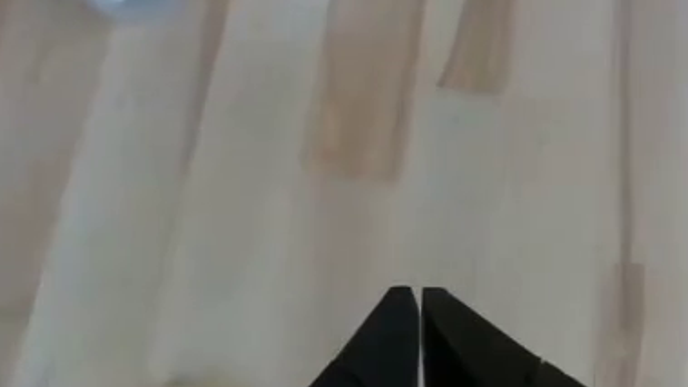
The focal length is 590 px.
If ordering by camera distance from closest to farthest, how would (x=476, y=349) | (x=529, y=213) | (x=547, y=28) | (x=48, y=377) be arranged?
1. (x=476, y=349)
2. (x=48, y=377)
3. (x=529, y=213)
4. (x=547, y=28)

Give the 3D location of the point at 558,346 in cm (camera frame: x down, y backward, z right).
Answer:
(6.2, -23.6, 8.8)

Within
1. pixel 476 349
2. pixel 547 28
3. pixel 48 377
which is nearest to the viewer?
pixel 476 349

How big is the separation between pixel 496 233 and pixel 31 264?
0.186 meters

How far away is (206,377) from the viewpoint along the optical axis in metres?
0.224

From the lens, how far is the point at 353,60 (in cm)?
26.7

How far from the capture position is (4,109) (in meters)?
0.250

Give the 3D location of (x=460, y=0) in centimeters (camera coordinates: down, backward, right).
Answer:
(-9.0, -28.0, 5.5)

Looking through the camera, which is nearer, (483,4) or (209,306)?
(209,306)

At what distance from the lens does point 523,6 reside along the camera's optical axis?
0.281 meters

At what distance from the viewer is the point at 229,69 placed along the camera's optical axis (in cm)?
26.2

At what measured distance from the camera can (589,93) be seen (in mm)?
270

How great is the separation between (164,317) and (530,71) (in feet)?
0.628

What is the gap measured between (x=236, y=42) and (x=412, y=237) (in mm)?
115

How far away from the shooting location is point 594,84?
0.892 ft

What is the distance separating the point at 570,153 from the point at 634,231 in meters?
0.044

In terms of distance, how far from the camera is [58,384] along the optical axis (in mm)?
220

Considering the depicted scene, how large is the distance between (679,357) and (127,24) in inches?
10.83

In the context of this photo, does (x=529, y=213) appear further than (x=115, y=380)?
Yes

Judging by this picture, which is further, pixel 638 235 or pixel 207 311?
pixel 638 235

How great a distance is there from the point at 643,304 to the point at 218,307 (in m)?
0.176

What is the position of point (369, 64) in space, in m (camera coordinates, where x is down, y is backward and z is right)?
(-0.057, -0.267, 0.012)

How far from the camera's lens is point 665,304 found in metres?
0.244
